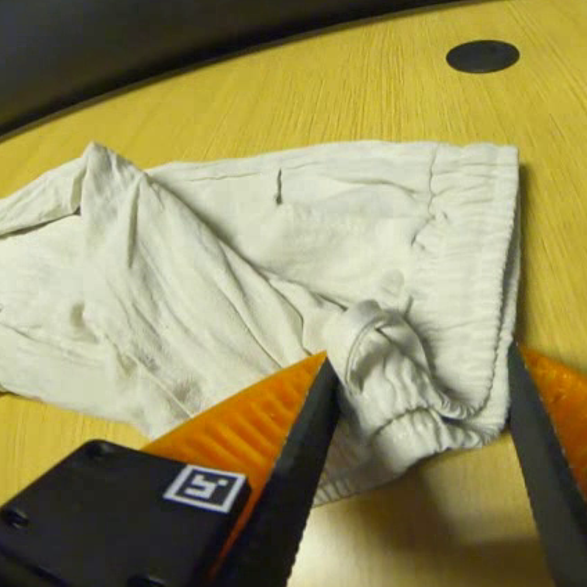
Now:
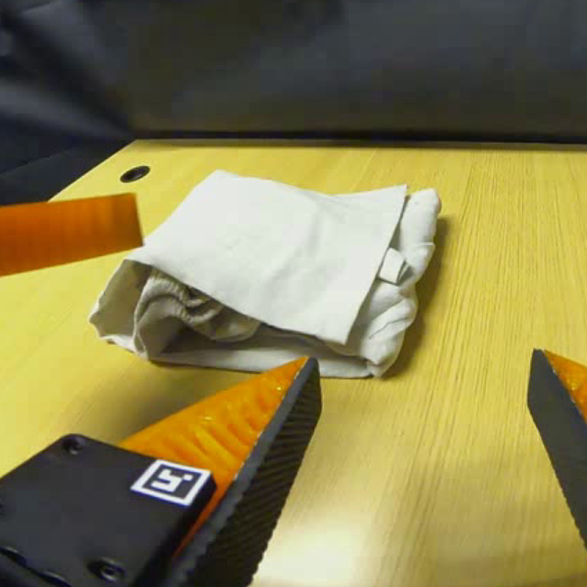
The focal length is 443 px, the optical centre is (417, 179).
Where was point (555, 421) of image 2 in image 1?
on the gripper
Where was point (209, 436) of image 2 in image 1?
on the gripper
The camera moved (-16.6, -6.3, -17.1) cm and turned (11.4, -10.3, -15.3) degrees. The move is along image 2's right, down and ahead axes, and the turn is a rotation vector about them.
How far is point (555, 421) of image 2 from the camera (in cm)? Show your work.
Same point in image 1: it moves with the camera, so can't triangulate
Depth by eye ≈ 11.3 cm
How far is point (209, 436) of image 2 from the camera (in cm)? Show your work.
Same point in image 1: it moves with the camera, so can't triangulate
Depth by eye ≈ 8.9 cm
